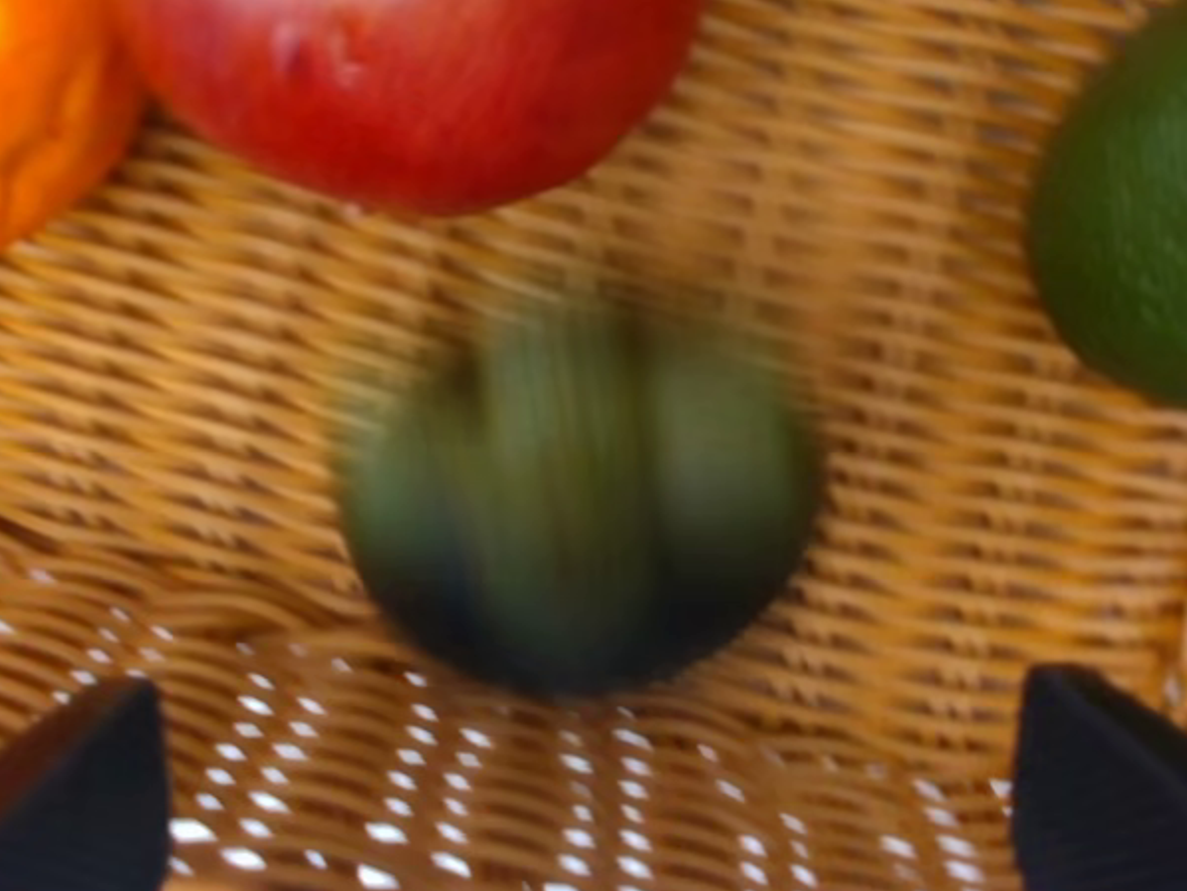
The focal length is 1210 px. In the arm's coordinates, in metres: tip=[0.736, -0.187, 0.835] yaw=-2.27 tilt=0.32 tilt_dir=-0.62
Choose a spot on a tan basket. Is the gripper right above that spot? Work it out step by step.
Tan basket: pixel (131, 372)
Spot straight below the gripper: (567, 542)
Error right in the picture ≈ -0.078 m
Error up in the picture ≈ 0.031 m
Picture right, in the arm's axes = (cos(yaw), sin(yaw)) = (cos(-2.27), sin(-2.27)) = (-0.644, -0.765)
Picture up, in the arm's axes = (-sin(yaw), cos(yaw)) = (0.765, -0.644)
Move = error right * picture right + error up * picture up = -0.078 * (-0.644, -0.765) + 0.031 * (0.765, -0.644) = (0.074, 0.040) m
New position = tip + move = (0.736, -0.187) + (0.074, 0.040) = (0.810, -0.147) m
Length of the move = sqrt(0.074^2 + 0.040^2) = 0.084 m
Lined up (within 0.02 m)? 0.084 >= 0.02, so no
